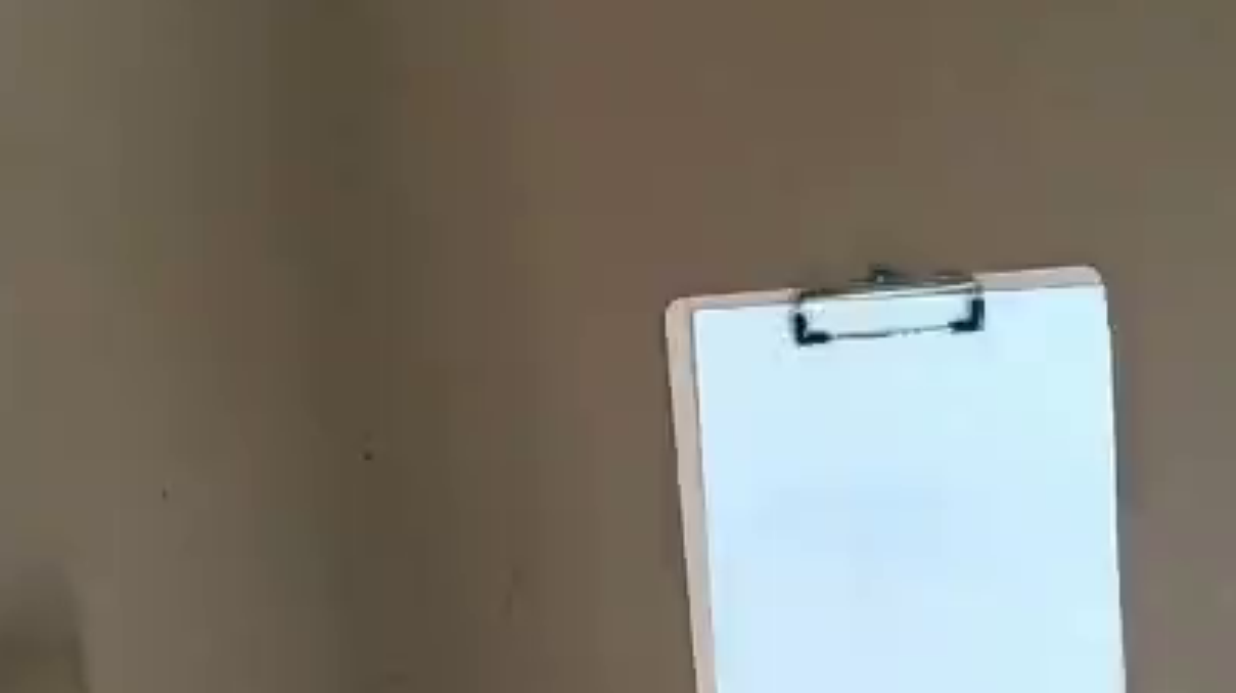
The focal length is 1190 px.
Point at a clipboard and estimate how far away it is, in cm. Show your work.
Position in the image: (894, 440)
Edge pixels: (691, 595), (1116, 559)
Size in pixels = sqrt((1116 - 691)^2 + (595 - 559)^2) = 427 px
Physical size: about 21.9 cm
Distance = focal length * physical size / size in pixels = 1190 * 21.9 / 427 = 61.0 cm
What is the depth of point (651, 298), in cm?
59.5
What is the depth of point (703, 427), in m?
0.597
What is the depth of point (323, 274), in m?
0.590
